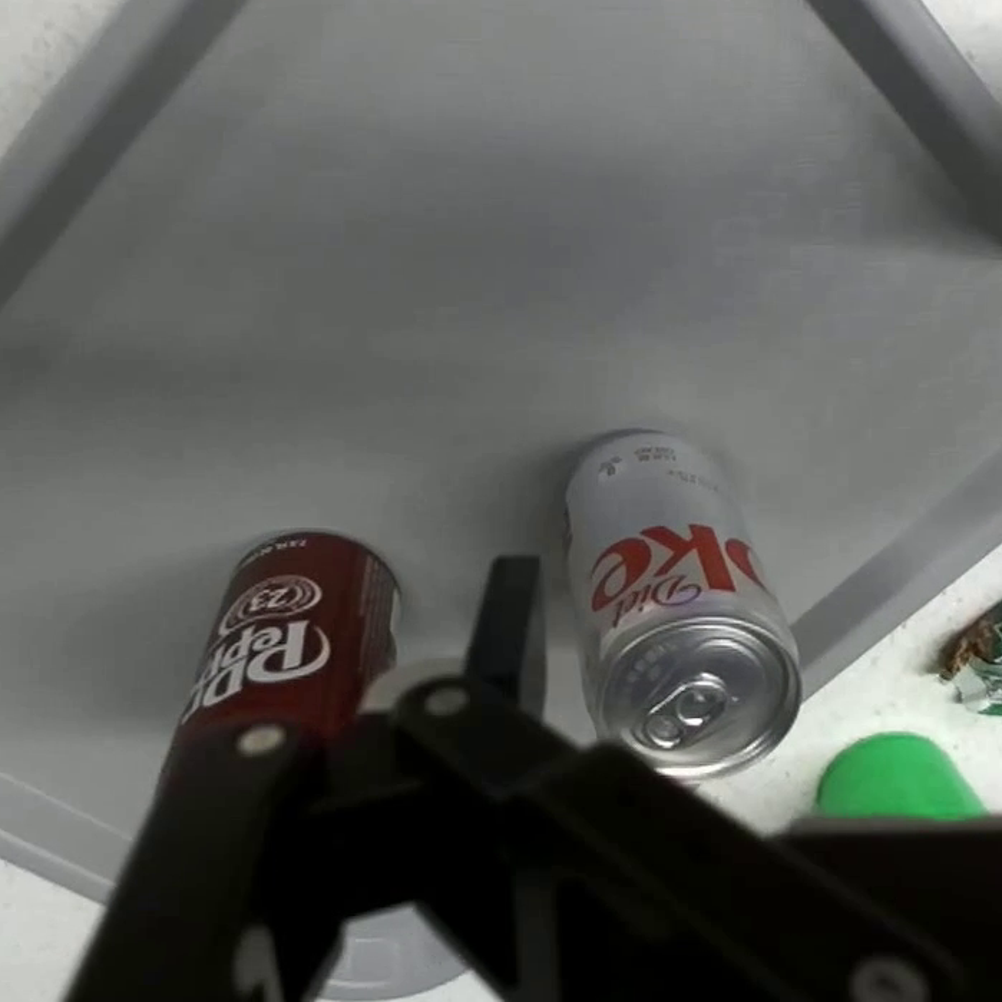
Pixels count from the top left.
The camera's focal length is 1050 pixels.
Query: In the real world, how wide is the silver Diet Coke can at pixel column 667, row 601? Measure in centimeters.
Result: 5.3 cm.
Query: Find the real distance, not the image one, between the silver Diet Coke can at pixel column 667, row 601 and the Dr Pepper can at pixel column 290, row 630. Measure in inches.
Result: 4.4 in.
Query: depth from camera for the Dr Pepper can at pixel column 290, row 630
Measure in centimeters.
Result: 29.6 cm.
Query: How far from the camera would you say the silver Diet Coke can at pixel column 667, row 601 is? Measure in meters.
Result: 0.262 m.
